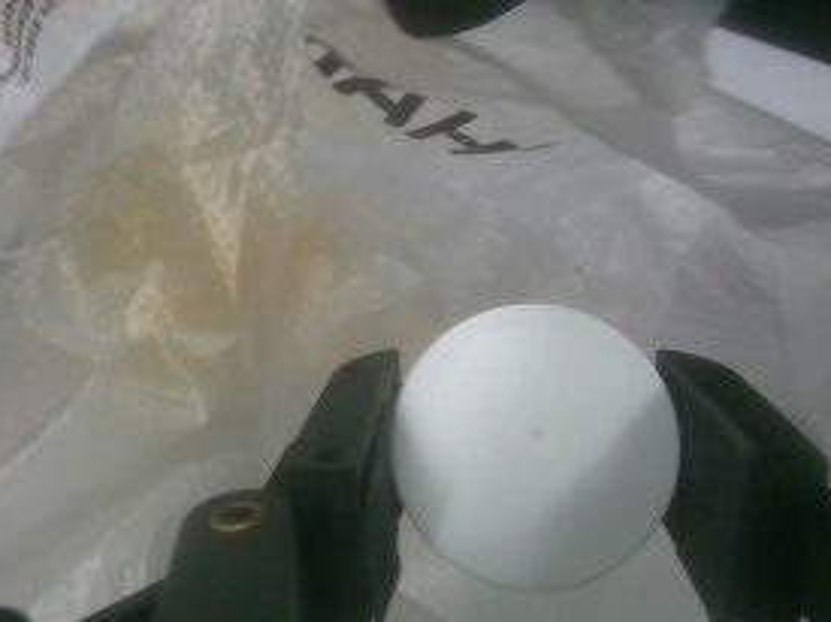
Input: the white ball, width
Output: To fit around the white ball, the fingers should spread 33 millimetres.
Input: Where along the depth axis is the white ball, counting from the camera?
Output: The z-distance from the camera to the white ball is 77 millimetres.
